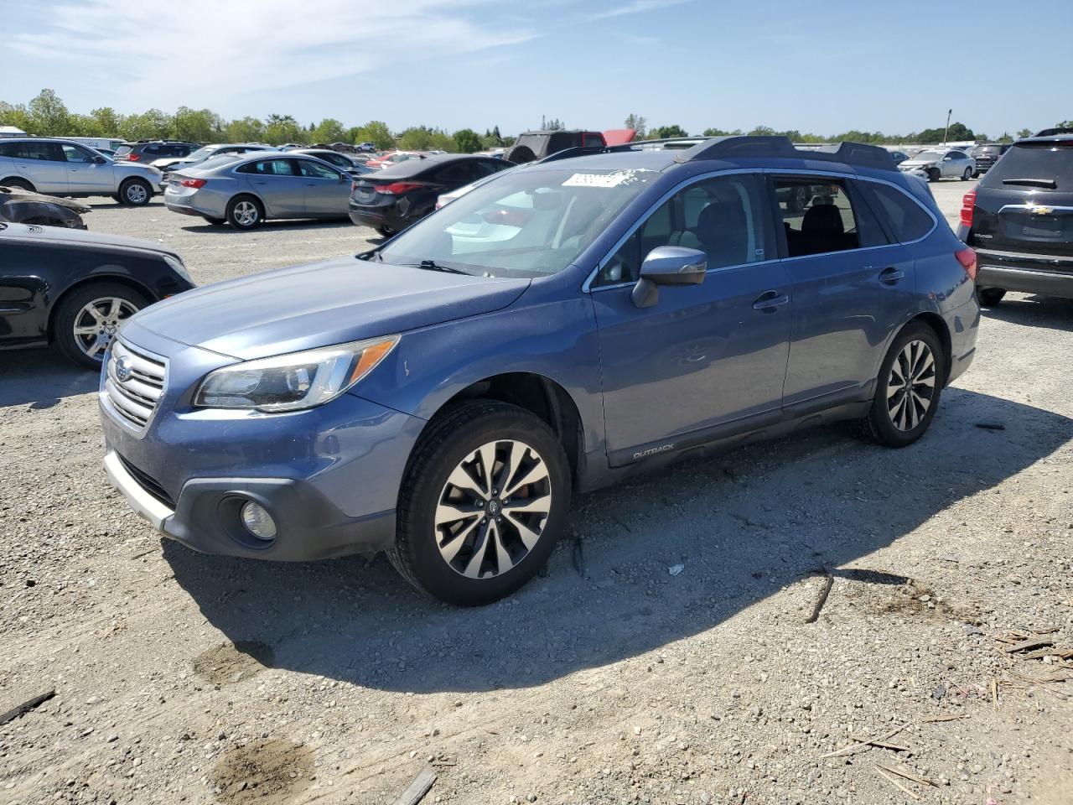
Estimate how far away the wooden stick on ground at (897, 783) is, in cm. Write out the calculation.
Opposite edges: (875, 768), (920, 800)
Actual span ≈ 16.4 cm
Apparent span = √((920 − 875)² + (800 − 768)²) = 55 px
Focal length ≈ 850 px
Depth = focal length × actual span ÷ apparent span = 850 × 16.4 ÷ 55 = 253.5 cm
